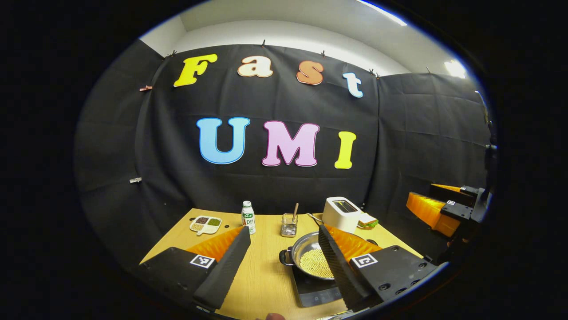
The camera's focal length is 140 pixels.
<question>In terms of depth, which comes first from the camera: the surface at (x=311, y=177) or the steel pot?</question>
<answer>the steel pot</answer>
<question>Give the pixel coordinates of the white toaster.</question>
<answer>(x=341, y=214)</answer>
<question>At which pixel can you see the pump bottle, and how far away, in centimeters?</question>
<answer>not in the image</answer>
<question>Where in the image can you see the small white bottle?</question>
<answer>(x=249, y=216)</answer>
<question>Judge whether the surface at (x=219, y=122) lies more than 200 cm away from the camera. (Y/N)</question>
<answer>N</answer>
